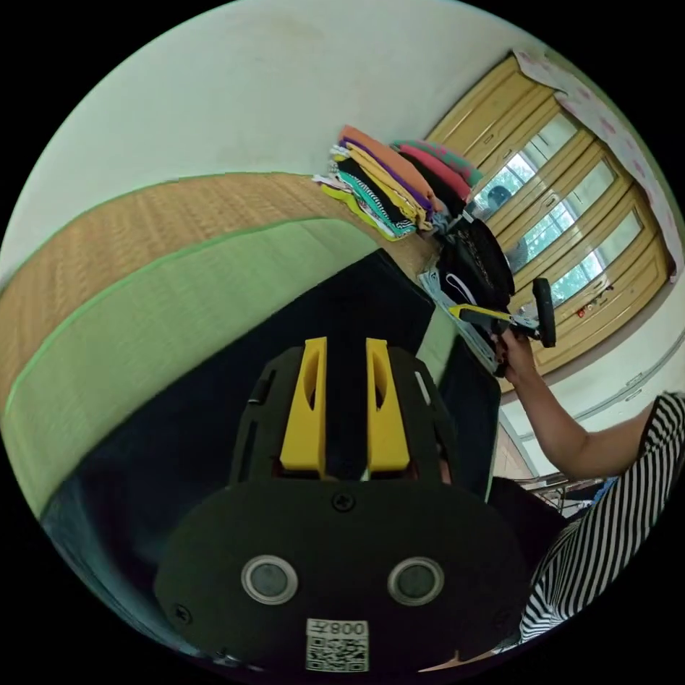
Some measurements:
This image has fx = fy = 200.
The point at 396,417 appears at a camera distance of eight centimetres.
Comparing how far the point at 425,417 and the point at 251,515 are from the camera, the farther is the point at 425,417.
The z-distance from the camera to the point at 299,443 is seven centimetres.
